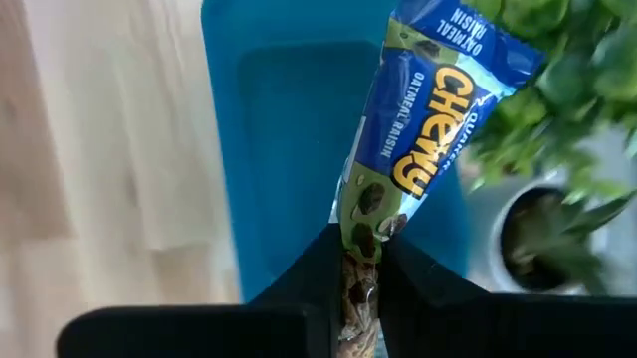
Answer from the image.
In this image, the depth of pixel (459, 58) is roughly 0.08 meters.
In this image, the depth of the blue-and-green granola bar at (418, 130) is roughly 0.08 meters.
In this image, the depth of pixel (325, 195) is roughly 0.23 meters.
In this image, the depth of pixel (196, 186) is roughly 0.22 meters.
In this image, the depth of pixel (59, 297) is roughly 0.20 meters.
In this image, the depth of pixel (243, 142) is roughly 0.21 meters.
